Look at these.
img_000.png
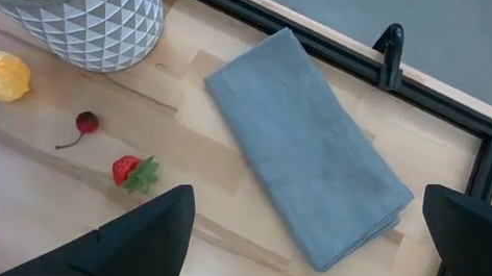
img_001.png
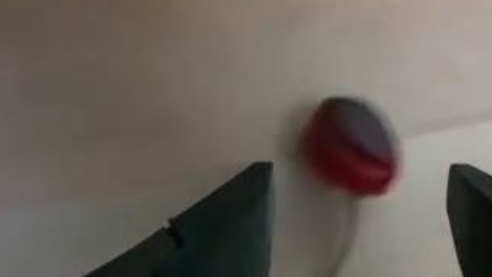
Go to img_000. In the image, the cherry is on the left.
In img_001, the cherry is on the right.
